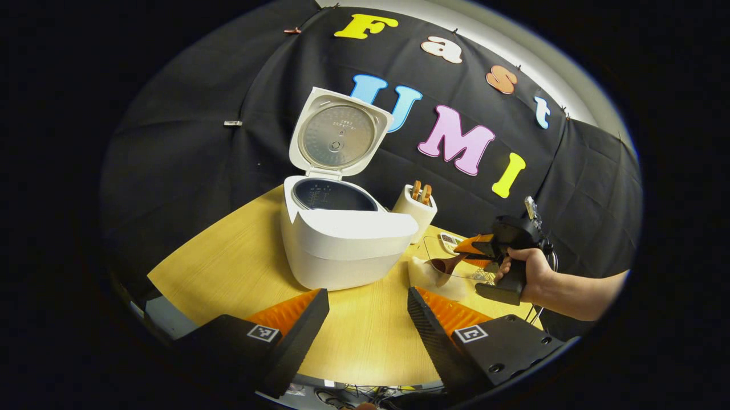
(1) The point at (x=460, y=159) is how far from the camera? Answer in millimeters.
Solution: 756
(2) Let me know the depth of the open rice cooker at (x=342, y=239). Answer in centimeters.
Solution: 23.3
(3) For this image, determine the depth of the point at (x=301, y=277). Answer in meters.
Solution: 0.276
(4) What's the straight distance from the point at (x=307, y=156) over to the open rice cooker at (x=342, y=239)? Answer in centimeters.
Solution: 29.3
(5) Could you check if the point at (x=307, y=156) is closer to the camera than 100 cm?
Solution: Yes
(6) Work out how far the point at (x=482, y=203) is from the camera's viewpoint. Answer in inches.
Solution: 33.0
